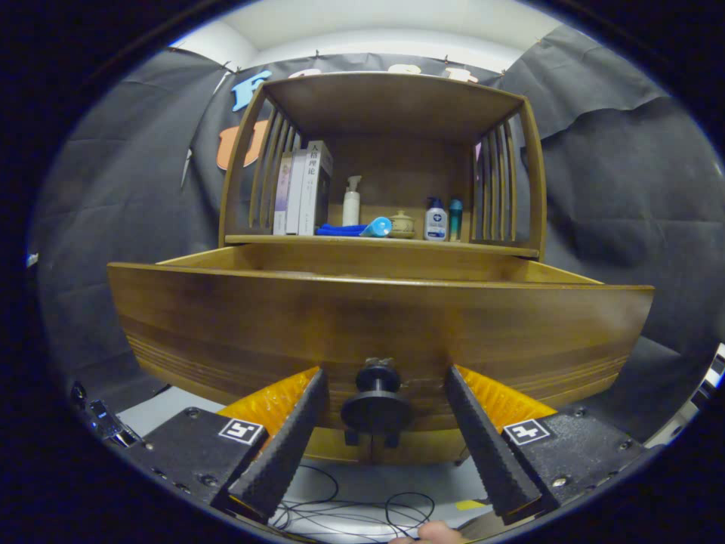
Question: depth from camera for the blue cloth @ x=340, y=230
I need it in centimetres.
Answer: 55.0 centimetres

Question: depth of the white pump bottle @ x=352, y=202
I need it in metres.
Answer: 0.624 metres

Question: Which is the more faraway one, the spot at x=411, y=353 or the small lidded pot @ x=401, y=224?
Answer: The small lidded pot @ x=401, y=224

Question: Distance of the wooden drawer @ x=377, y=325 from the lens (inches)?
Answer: 5.2 inches

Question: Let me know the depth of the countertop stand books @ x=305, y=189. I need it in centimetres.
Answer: 52.6 centimetres

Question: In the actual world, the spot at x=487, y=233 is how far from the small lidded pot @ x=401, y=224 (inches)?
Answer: 8.8 inches

